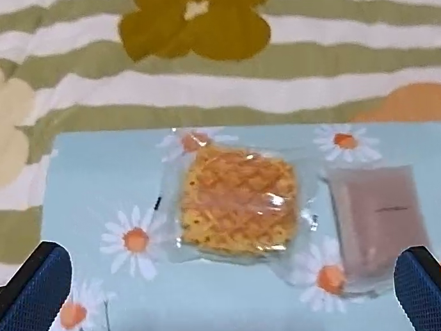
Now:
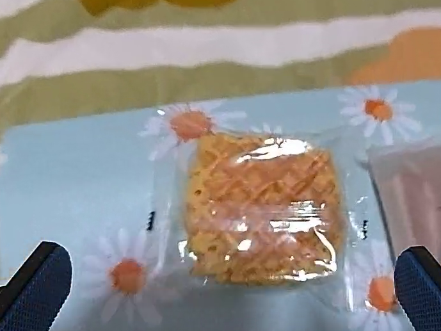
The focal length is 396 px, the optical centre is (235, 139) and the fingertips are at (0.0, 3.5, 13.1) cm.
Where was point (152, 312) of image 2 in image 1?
[149, 268]
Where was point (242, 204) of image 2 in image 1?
[221, 192]
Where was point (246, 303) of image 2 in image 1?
[219, 268]
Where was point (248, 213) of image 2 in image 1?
[225, 199]
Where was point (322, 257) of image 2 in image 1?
[277, 238]
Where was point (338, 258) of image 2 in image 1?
[291, 242]
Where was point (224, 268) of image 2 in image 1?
[204, 236]
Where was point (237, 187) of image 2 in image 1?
[219, 181]
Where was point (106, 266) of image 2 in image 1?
[120, 231]
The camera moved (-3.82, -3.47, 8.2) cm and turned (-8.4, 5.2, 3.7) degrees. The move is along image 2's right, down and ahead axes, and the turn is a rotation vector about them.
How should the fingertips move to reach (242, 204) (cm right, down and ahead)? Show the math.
Same point in image 1: (221, 192)
Lens distortion: small
With the camera's turn undone = (221, 192) rotated by (8.4, -5.2, -3.7) degrees = (187, 136)
Shift in y = 136 − 204 = -68 px
Pixels from centre = 136 − 139 = -3 px
Depth = (focal length × move down − pixels from centre × move ahead) ÷ shift = (396 × (-3.47) − (-3) × 8.2) ÷ (-68) = (-1374.12 − (-24.6)) ÷ (-68) = -1349.52 ÷ (-68) = 19.8 cm
Right of the camera = (x − centre x) × depth ÷ focal length = (242 − 235) × 19.8 ÷ 396 = 0.3 cm
Down from the camera = (y − centre y) × depth ÷ focal length = (204 − 139) × 19.8 ÷ 396 = 3.2 cm
Offset = (right, down, depth) − fingertips = (0.3, 3.2, 19.8) − (0.0, 3.5, 13.1) = (0.3, -0.3, 6.7) cm
Between the fingers? no
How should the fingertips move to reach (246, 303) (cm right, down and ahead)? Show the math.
Same point in image 1: (219, 268)
Lens distortion: noticeable, but triangulation still works here
With the camera's turn undone = (219, 268) rotated by (8.4, -5.2, -3.7) degrees = (190, 209)
Shift in y = 209 − 303 = -94 px
Pixels from centre = 209 − 139 = 70 px
Depth = (focal length × move down − pixels from centre × move ahead) ÷ shift = (396 × (-3.47) − 70 × 8.2) ÷ (-94) = (-1374.12 − 574) ÷ (-94) = -1948.12 ÷ (-94) = 20.7 cm
Right of the camera ≈ 0.6 cm
Down from the camera ≈ 9.1 cm
Offset = (right, down, depth) − fingertips = (0.6, 9.1, 20.7) − (0.0, 3.5, 13.1) = (0.6, 5.6, 7.6) cm
Between the fingers? no
